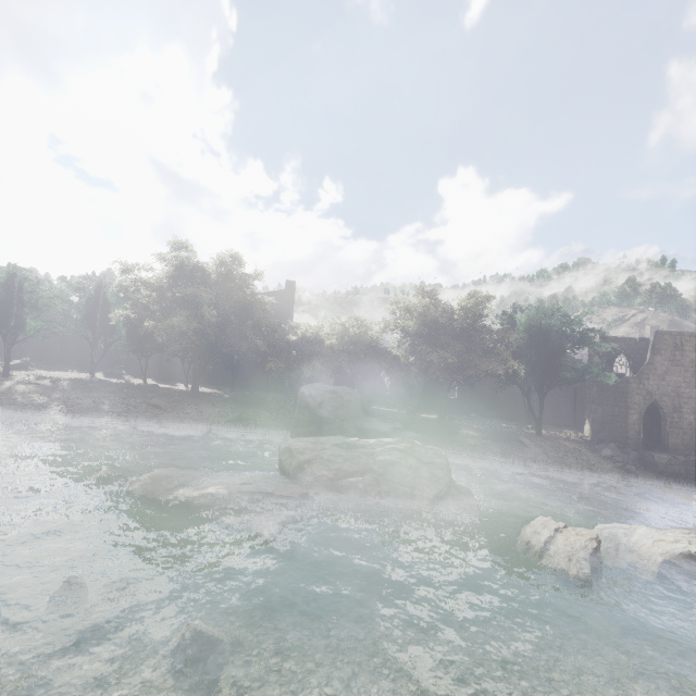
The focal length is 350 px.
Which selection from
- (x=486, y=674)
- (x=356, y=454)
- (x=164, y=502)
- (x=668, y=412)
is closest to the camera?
(x=486, y=674)

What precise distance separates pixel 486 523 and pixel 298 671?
12.1 metres

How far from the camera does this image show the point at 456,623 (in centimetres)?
916

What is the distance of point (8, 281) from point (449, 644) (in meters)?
32.7

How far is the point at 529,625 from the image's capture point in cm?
939

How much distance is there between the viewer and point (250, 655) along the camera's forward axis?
7301 mm

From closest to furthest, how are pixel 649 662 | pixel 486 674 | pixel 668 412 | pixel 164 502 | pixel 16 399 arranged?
1. pixel 486 674
2. pixel 649 662
3. pixel 164 502
4. pixel 16 399
5. pixel 668 412

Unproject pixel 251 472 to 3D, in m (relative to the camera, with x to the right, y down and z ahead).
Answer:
(-4.22, 5.45, 15.24)

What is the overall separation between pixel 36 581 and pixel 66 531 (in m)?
2.70

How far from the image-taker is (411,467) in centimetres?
1499

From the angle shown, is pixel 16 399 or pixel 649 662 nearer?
pixel 649 662

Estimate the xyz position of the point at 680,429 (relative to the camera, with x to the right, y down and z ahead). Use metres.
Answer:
(26.63, 6.49, 27.89)

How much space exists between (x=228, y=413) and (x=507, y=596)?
66.3 feet

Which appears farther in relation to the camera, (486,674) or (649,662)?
(649,662)

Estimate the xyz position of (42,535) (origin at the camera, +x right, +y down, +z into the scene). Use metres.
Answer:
(-9.44, 5.81, 10.77)

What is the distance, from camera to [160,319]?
85.8 feet

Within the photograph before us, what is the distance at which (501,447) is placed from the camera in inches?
1057

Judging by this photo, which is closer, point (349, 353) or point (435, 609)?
point (435, 609)

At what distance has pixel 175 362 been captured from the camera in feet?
134

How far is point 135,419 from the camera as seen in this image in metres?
21.4

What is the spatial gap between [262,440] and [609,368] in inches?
1214

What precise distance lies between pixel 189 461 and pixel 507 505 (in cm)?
1703

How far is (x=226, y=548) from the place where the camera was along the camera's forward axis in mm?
11422
